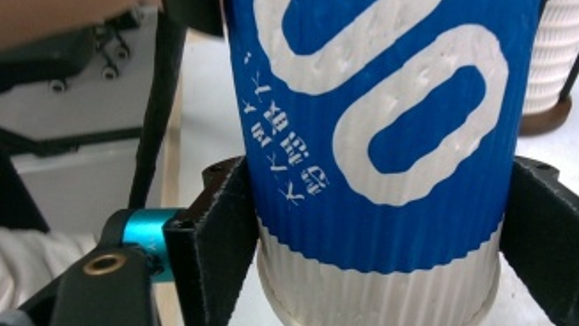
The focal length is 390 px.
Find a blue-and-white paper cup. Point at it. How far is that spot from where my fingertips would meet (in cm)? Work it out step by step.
Where the fingertips would meet: at (375, 225), depth ≈ 11.2 cm
Blue-and-white paper cup: at (379, 75), depth ≈ 6.8 cm
Ahead = object depth − fingertip depth = 6.8 − 11.2 = -4.4 cm
Right of the fingertips ≈ -0.3 cm
Down from the fingertips ≈ -2.9 cm
Distance = √(ahead² + right² + down²) = √((-4.4)² + (-0.3)² + (-2.9)²) = 5.3 cm
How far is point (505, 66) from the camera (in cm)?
7.2
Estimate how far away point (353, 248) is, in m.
0.083
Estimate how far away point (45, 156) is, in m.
1.316
